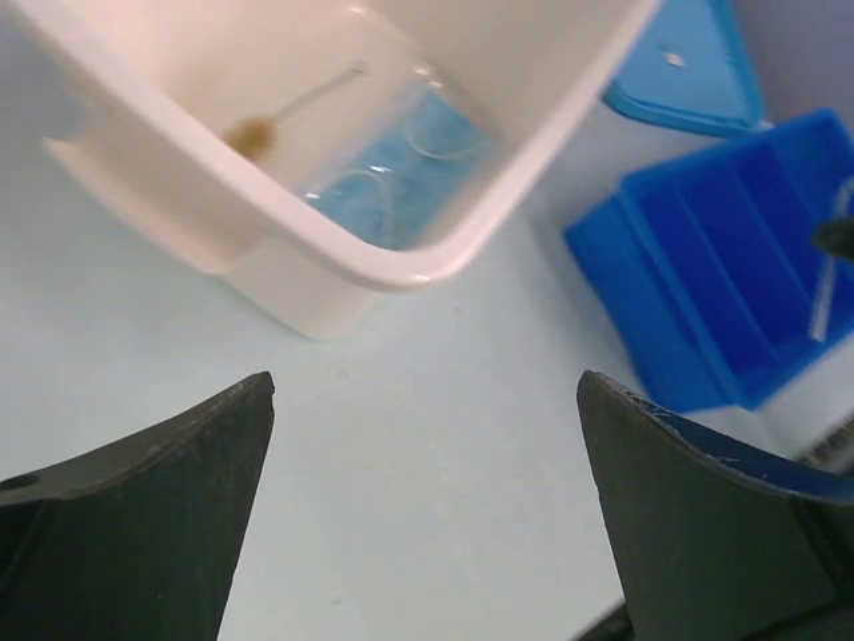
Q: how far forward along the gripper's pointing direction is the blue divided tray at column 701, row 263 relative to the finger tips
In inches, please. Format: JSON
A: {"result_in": 9.6}
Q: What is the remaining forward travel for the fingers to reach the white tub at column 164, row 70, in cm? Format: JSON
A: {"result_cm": 24.7}
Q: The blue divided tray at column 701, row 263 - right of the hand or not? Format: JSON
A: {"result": true}
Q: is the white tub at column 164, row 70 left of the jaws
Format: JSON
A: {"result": true}
